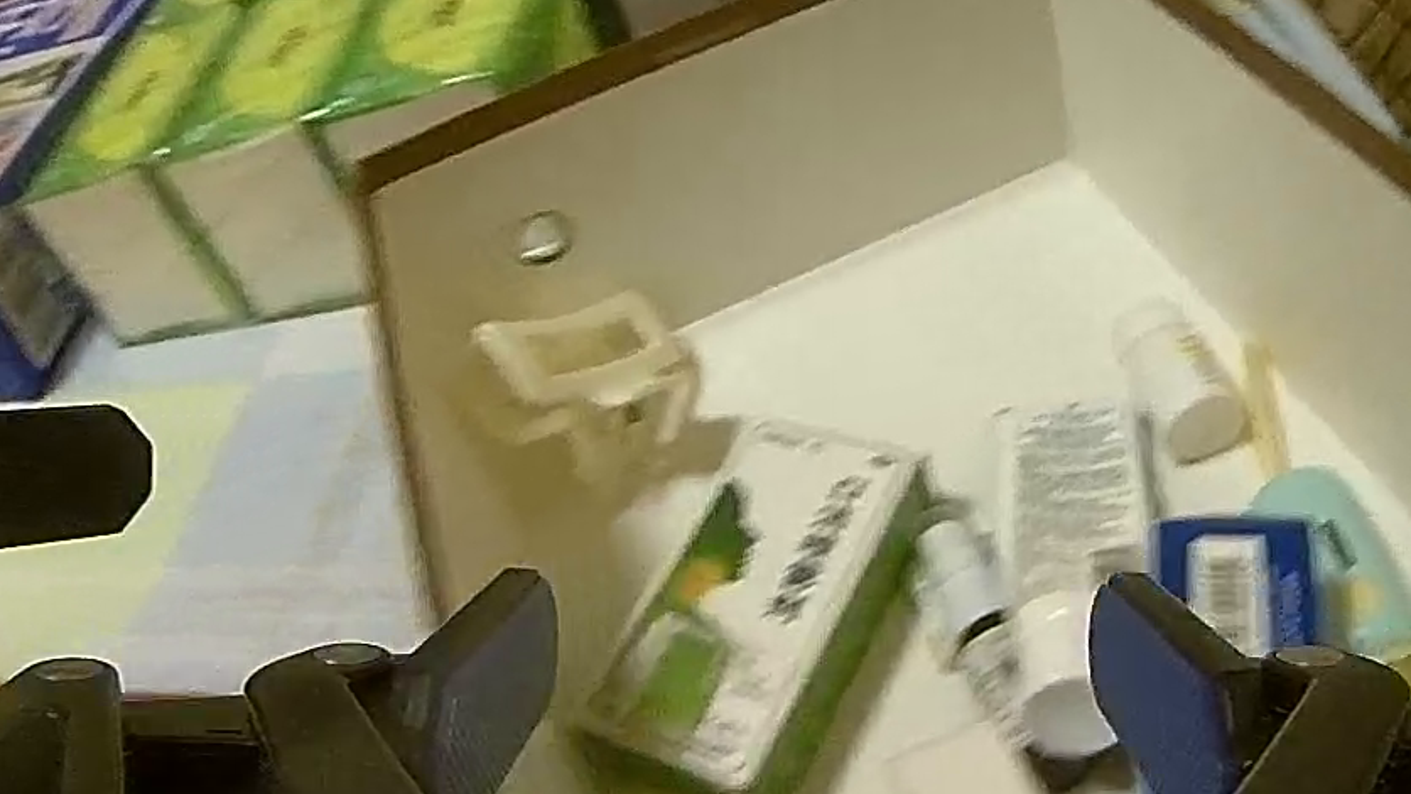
### Which direction, right or left, gets the blue carton at (1243, 588) over to the green-and-white carton at (770, 622)?
left

### For a robot that picked up the blue carton at (1243, 588), which way would it carry it to reach the cream clip at (584, 377), left or right in the frame?
left

### In terms of the image's left and right, which way does the small white bottle at (1175, 377) go to reach the green-and-white carton at (770, 622)?
left

### Horizontally in the photo, is the path from the cream clip at (584, 377) to the white tube at (1057, 478) to the right or to the left?
right

